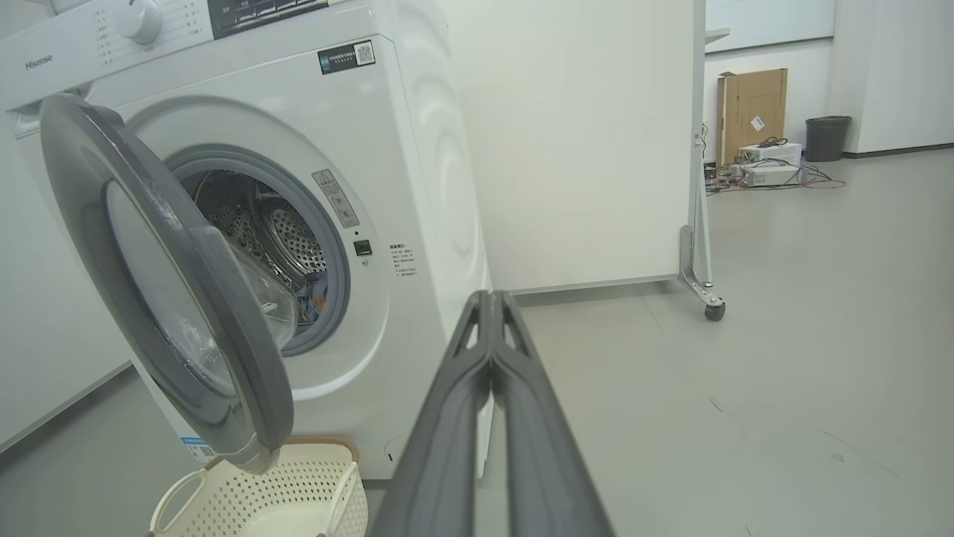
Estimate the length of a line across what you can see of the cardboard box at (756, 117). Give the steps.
Real span ≈ 51.9 cm
Edge pixels: (716, 117), (784, 118)
Span in pixels = sqrt((784 - 716)^2 + (118 - 117)^2) = 68 px
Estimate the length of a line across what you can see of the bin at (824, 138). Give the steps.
Real span ≈ 29.1 cm
Edge pixels: (806, 137), (845, 140)
Span in pixels = sqrt((845 - 806)^2 + (140 - 137)^2) = 39 px
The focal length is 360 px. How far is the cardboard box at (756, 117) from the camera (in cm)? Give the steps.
Distance = focal length * real span / span in pixels = 360 * 51.9 / 68 = 274.8 cm
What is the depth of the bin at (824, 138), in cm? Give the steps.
Distance = focal length * real span / span in pixels = 360 * 29.1 / 39 = 268.6 cm
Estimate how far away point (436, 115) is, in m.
0.581
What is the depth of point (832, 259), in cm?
120.5
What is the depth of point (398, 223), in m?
0.466
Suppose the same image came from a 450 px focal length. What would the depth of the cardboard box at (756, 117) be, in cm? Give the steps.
Distance = focal length * real span / span in pixels = 450 * 51.9 / 68 = 343.5 cm
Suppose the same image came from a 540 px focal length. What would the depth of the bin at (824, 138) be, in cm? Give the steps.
Distance = focal length * real span / span in pixels = 540 * 29.1 / 39 = 402.9 cm
